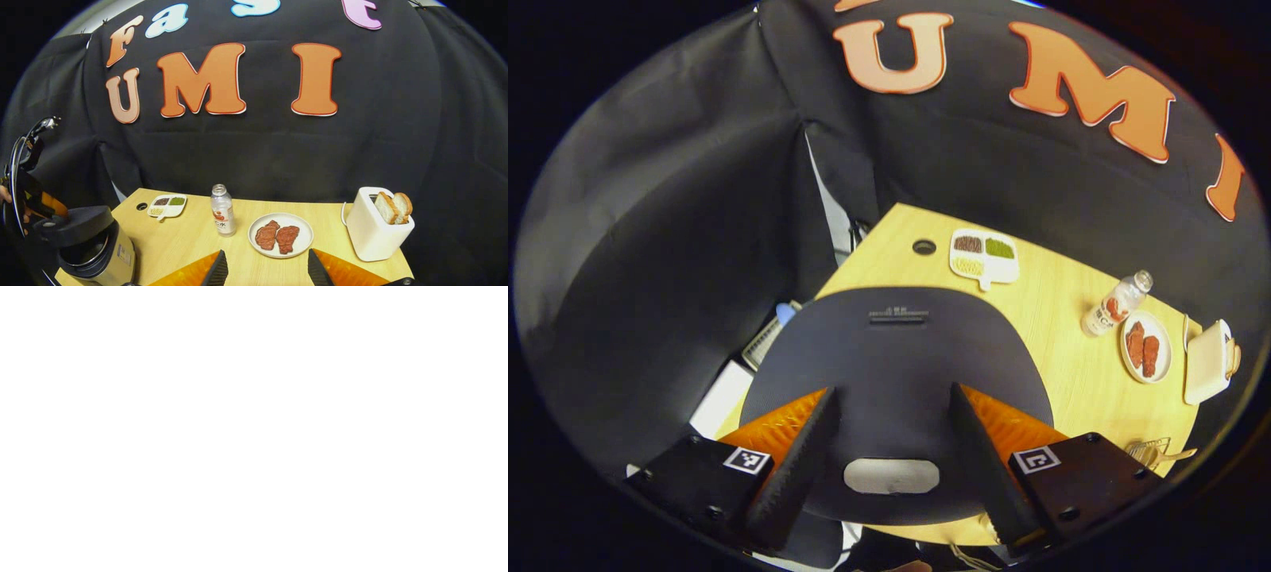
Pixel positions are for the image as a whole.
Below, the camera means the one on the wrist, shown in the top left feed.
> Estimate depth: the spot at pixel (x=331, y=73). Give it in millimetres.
About 536 millimetres.
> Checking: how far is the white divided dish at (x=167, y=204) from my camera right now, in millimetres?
About 650 millimetres.
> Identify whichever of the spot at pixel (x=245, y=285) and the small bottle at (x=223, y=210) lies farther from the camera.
The small bottle at (x=223, y=210).
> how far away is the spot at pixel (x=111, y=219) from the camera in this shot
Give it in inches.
About 13 inches.
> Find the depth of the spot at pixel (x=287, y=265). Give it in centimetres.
About 37 centimetres.
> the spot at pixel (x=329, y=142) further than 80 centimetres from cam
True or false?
False.
